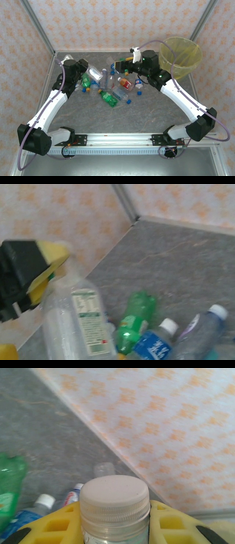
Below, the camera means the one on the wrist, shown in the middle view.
### How far should the end effector advance along its axis to be level with the bottle at pixel (76, 335)? Round it.
11 centimeters

### Which way is the bottle at pixel (76, 335) from the gripper, left or right?
Left

